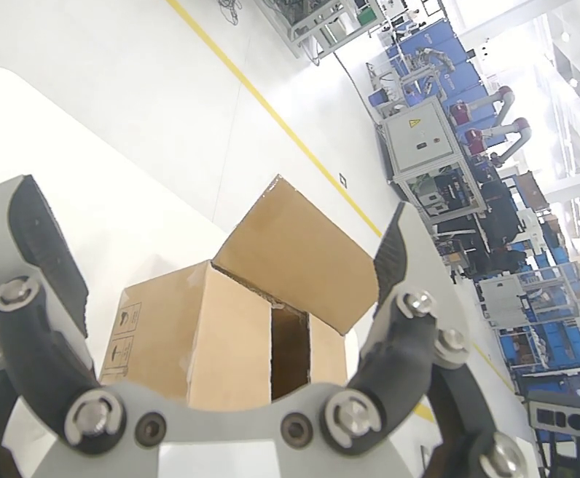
Query: What distance is the point at (260,188) from the camera at? I need it in metres.
Result: Its depth is about 2.03 m.
Query: From where this photo was taken, how far away is the point at (305,260)? I need it in metres.
Result: It's roughly 0.43 m from the lens.
Query: Distance between the point at (63,140) and the point at (428,118) please
I need it in metres.
Result: ~5.16 m
Query: The point at (428,118) — depth? I need it in metres.
Result: Roughly 4.84 m.
